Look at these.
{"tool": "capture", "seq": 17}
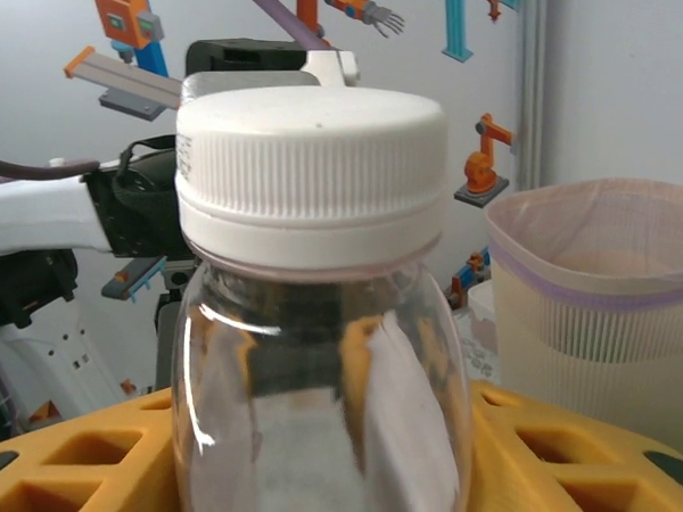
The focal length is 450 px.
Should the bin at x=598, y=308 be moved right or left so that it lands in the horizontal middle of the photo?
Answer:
left
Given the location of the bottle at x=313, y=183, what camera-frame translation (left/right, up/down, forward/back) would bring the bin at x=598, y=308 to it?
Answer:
left by 25.5 centimetres, up by 7.3 centimetres, back by 35.1 centimetres
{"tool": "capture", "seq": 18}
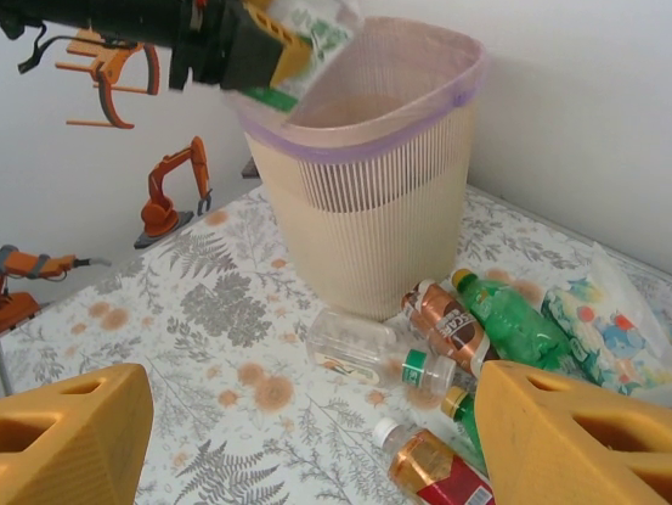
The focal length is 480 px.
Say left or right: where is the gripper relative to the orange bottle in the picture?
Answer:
left
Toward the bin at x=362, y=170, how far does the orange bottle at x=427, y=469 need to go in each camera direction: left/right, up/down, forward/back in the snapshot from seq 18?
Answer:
left by 5.5 centimetres, up by 26.2 centimetres, forward by 2.1 centimetres
